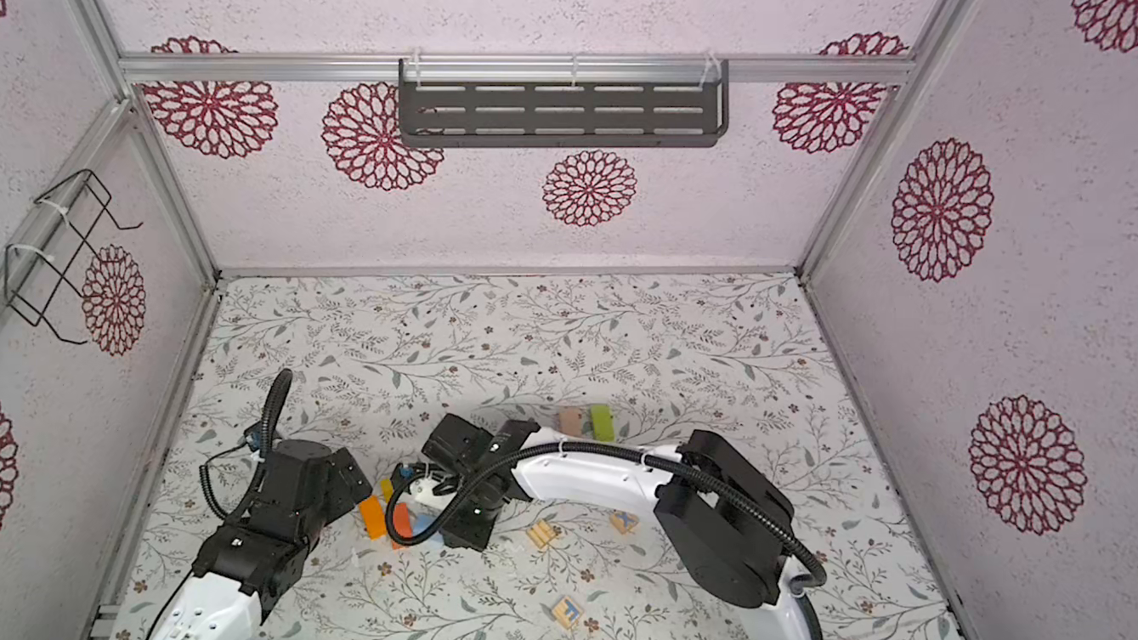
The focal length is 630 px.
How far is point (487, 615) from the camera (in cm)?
83.4
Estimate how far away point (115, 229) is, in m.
0.892
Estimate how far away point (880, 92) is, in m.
1.002
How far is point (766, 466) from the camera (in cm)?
98.0
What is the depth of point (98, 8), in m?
0.875
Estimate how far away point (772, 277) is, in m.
1.238
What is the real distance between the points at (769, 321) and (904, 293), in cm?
21.7
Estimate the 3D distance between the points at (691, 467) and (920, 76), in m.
0.788
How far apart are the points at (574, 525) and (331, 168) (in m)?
0.715
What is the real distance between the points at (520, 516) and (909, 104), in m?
0.869
